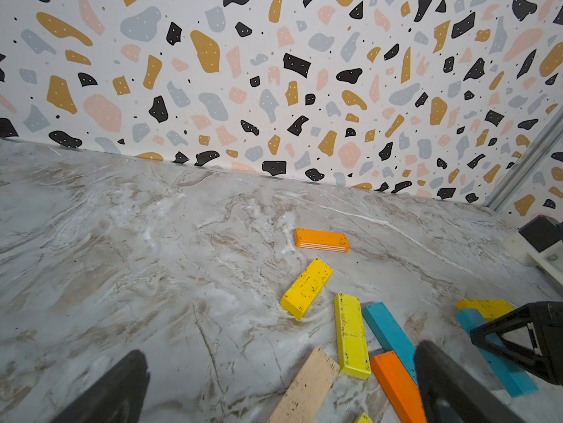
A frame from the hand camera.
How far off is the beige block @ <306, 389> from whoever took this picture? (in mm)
229 mm

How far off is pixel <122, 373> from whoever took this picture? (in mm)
80 mm

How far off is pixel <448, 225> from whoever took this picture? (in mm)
582 mm

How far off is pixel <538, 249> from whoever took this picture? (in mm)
269 mm

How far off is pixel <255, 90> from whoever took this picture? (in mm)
476 mm

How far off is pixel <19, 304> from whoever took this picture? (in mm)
228 mm

